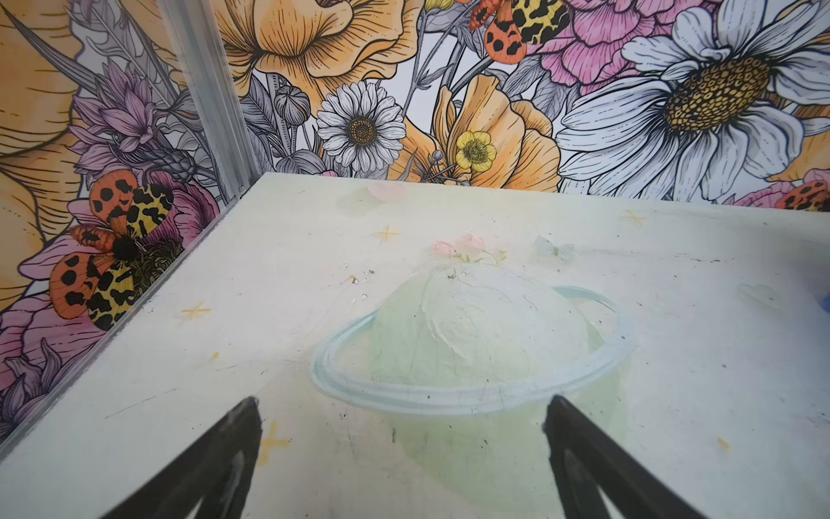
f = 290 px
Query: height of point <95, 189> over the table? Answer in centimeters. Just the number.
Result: 6.9
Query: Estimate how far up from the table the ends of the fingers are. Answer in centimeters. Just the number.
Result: 11.0
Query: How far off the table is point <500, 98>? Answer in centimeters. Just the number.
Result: 11.3
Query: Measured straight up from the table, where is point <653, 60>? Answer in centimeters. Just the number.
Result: 16.1
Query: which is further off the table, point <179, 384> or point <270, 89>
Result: point <270, 89>
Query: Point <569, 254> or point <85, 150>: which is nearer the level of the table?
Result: point <569, 254>
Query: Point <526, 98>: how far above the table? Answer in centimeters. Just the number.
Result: 11.5
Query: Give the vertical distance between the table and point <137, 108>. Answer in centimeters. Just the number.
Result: 11.2
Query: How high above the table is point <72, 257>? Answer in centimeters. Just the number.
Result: 3.5
